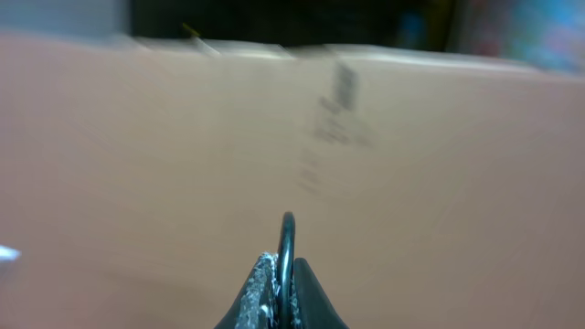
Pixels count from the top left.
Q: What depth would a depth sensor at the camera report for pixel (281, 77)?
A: 21.1 inches.
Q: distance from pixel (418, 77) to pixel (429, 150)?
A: 4.9 inches.
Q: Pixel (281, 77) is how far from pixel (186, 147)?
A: 9.6 inches.
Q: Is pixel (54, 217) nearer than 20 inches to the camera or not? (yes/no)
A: No.
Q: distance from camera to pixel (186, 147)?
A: 23.9 inches.
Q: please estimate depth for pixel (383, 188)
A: 21.1 inches.
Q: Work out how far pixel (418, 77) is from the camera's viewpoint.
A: 19.1 inches.
